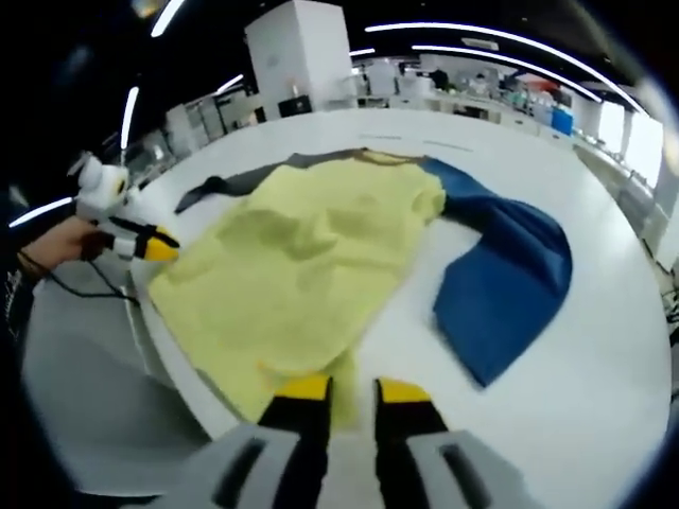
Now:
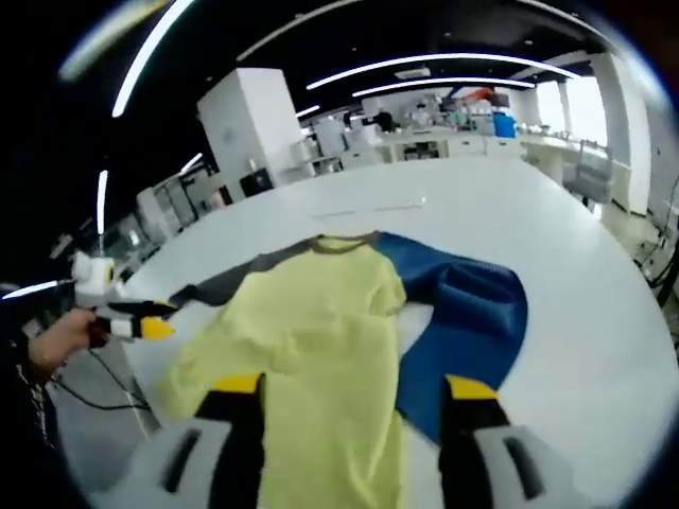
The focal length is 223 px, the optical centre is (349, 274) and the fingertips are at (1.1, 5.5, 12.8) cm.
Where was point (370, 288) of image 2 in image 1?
[415, 197]
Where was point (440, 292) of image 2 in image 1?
[496, 216]
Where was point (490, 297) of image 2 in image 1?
[542, 241]
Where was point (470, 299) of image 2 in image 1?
[525, 234]
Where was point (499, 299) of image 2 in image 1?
[549, 247]
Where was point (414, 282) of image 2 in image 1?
[459, 200]
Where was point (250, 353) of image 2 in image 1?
[268, 237]
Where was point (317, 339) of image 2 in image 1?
[349, 230]
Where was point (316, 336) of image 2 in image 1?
[349, 226]
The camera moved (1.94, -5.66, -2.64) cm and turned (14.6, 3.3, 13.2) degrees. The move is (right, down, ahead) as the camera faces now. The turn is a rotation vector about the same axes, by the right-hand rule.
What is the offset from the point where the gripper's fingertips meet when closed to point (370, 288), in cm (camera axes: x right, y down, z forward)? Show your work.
Same point in image 1: (415, 197)
Lens distortion: too large to triangulate
Depth by eye ≈ 27.8 cm
Right of the camera = (x - centre x) · depth / focal length = (370 - 349) · 27.8 / 223 = 2.6 cm
Down from the camera = (y - centre y) · depth / focal length = (288 - 274) · 27.8 / 223 = 1.7 cm
Offset = (right, down, depth) - fingertips = (2.6, 1.7, 27.8) - (1.1, 5.5, 12.8) = (1.5, -3.8, 15.0) cm
Would closing now pinch that exact spot? no
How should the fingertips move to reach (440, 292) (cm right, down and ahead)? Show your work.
Same point in image 1: (496, 216)
Lens distortion: too large to triangulate
Depth by eye ≈ 21.9 cm
Right of the camera ≈ 9.5 cm
Down from the camera ≈ 1.8 cm
Offset = (right, down, depth) - fingertips = (9.5, 1.8, 21.9) - (1.1, 5.5, 12.8) = (8.4, -3.7, 9.1) cm
Would closing now pinch that exact spot? no
